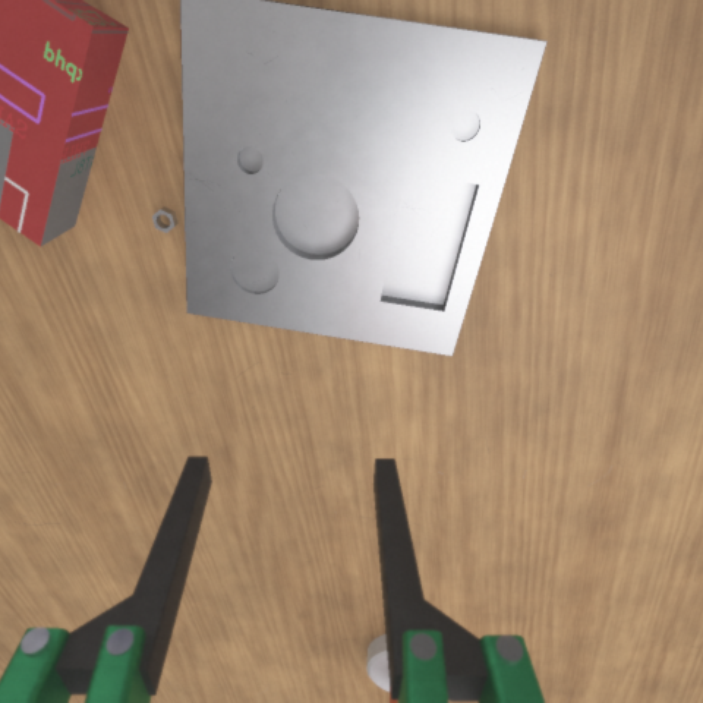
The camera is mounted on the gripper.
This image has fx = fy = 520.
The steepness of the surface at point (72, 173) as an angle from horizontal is 90 deg.
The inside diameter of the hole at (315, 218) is 0.05 m.
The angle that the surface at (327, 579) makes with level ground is 0 deg.
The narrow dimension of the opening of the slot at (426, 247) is 0.04 m.
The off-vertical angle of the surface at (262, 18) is 90 deg.
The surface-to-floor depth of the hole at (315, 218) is 0.01 m.
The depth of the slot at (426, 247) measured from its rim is 0.01 m.
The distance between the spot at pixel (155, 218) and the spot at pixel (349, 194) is 0.12 m.
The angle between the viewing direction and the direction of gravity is 31 deg.
